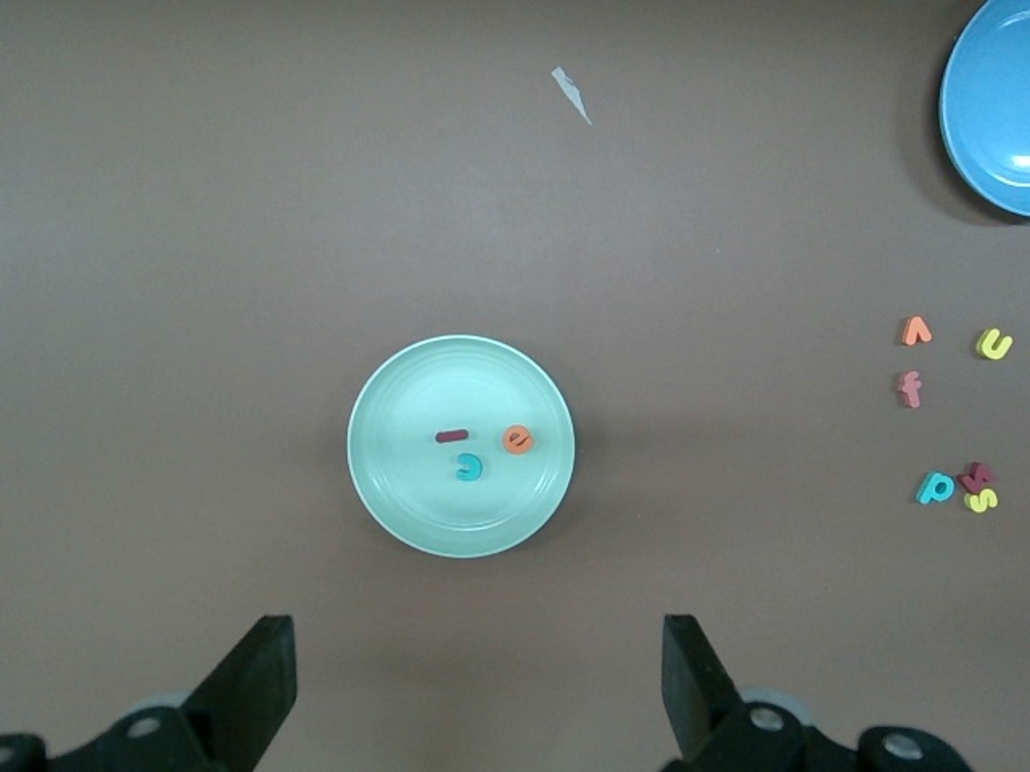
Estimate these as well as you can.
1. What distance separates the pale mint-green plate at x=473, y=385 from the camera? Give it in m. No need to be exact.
0.55 metres
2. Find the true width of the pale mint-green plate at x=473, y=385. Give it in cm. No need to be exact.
20 centimetres
